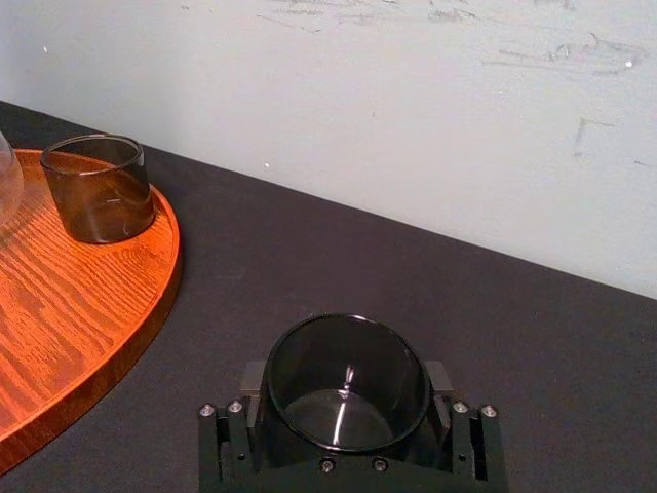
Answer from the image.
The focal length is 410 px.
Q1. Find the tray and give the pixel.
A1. (62, 309)

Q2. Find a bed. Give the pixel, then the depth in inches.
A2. I can't answer that: there isn't a bed in the photo.

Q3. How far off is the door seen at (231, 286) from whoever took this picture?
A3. I don't see the door anywhere in the frame.

